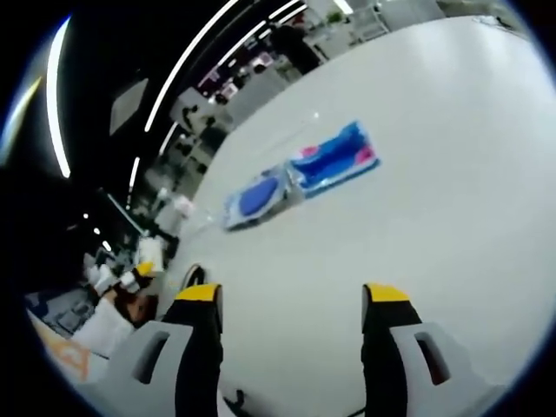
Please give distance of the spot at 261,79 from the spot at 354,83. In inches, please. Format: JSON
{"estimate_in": 30.3}

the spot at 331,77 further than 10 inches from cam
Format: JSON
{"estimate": true}

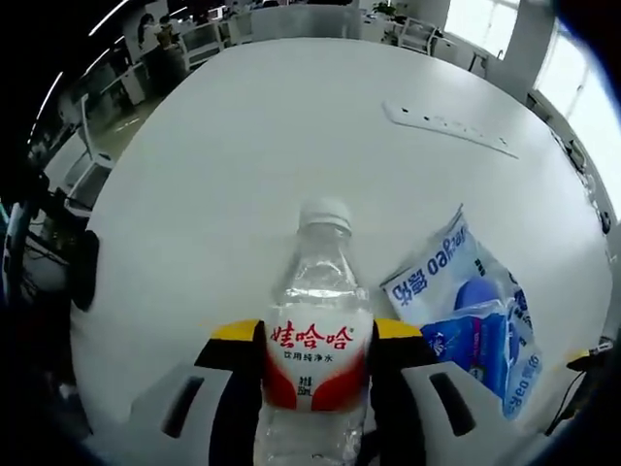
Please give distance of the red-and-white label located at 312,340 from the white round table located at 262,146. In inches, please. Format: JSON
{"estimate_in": 7.5}

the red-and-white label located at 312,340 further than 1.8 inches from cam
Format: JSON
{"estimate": true}

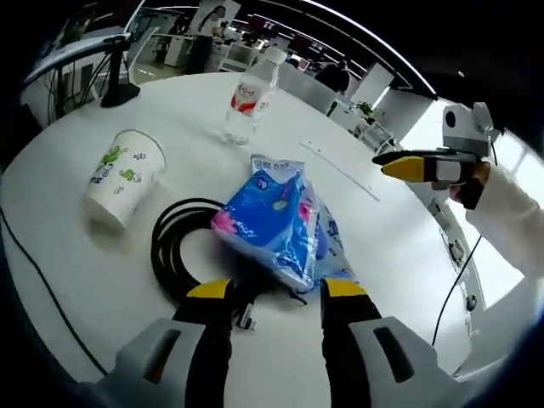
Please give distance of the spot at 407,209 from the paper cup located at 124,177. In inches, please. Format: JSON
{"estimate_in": 33.3}

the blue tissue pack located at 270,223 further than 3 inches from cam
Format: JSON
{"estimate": true}

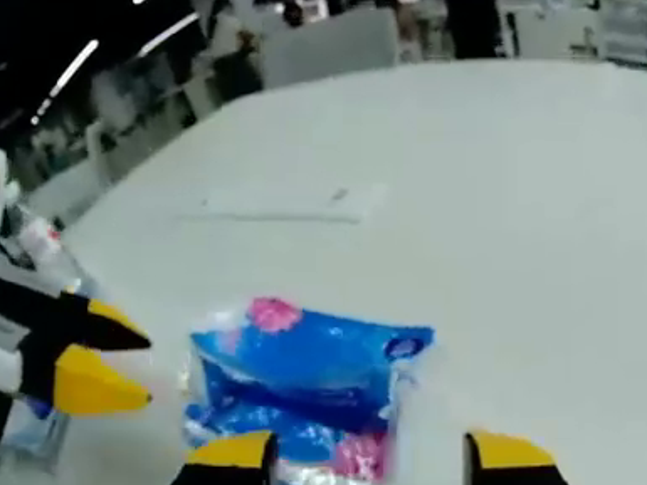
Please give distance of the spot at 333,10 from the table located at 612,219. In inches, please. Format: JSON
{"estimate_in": 138.8}

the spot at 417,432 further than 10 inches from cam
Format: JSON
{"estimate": false}

